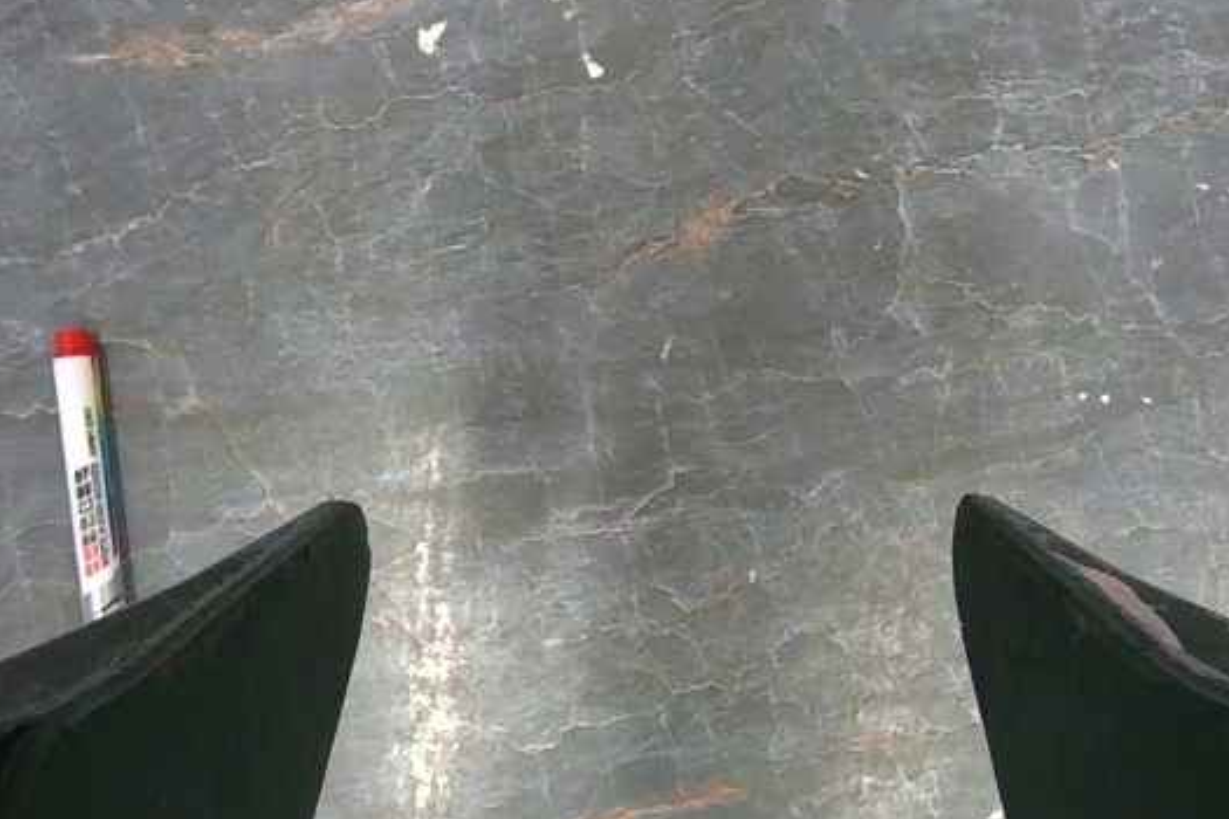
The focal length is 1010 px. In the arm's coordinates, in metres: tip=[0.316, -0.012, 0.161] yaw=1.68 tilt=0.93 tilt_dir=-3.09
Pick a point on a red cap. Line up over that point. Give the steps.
Red cap: pixel (71, 342)
Spot straight below the gripper: (624, 483)
Gap right in the image ≈ -0.153 m
Gap up in the image ≈ 0.041 m
Image right, in the arm's axes = (cos(yaw), sin(yaw)) = (cos(1.68), sin(1.68)) = (-0.109, 0.994)
Image up, in the arm's axes = (-sin(yaw), cos(yaw)) = (-0.994, -0.109)
Move = gap right × image right + gap up × image up = -0.153 × (-0.109, 0.994) + 0.041 × (-0.994, -0.109) = (-0.024, -0.157) m
New position = tip + move = (0.316, -0.012) + (-0.024, -0.157) = (0.292, -0.169) m
Distance to move = √((-0.024)² + (-0.157)²) = 0.159 m
Lined up before the move (within 0.02 m)? 0.159 ≥ 0.02, so no
